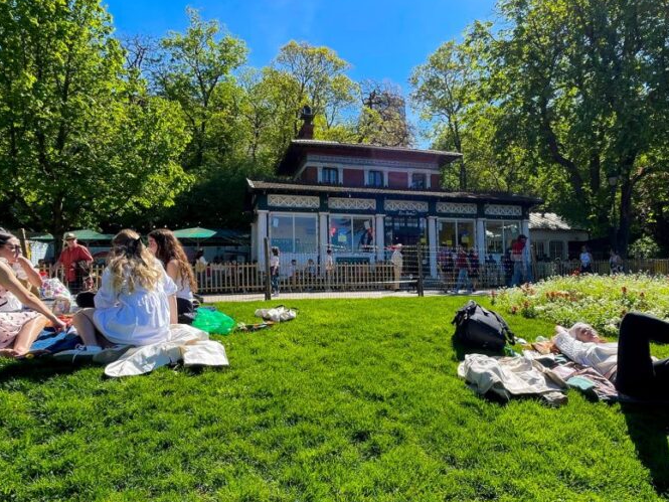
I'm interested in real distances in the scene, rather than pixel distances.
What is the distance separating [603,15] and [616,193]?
8.84 metres

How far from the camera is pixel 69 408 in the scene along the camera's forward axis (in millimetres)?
3946

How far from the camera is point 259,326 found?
6892mm

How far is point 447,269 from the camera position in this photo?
19.9 metres

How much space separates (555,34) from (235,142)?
26.1m

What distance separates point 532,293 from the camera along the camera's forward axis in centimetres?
1014

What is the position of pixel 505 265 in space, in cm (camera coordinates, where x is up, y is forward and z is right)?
(-69, 2038, 831)

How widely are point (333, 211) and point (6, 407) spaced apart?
18039mm

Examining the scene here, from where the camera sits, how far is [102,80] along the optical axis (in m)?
19.3

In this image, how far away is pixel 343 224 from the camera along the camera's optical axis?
71.1ft

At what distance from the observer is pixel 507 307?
9508 mm

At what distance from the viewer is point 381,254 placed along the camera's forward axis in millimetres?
21074

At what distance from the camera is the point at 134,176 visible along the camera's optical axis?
18.7 metres

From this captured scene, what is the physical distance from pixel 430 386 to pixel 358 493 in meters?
1.87

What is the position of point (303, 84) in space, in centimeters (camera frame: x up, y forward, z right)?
(1554, 4118, -271)

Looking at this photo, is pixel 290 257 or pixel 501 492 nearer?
pixel 501 492

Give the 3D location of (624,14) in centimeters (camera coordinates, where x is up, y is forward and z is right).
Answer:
(1072, 1909, 1321)

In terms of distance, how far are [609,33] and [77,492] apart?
25.1m

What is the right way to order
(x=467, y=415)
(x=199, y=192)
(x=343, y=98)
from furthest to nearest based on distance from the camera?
(x=343, y=98)
(x=199, y=192)
(x=467, y=415)

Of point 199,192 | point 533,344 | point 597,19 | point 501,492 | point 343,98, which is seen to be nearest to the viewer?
point 501,492

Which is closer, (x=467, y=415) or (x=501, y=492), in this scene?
(x=501, y=492)

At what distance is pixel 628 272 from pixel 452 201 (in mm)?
8893

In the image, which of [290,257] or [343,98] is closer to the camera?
[290,257]
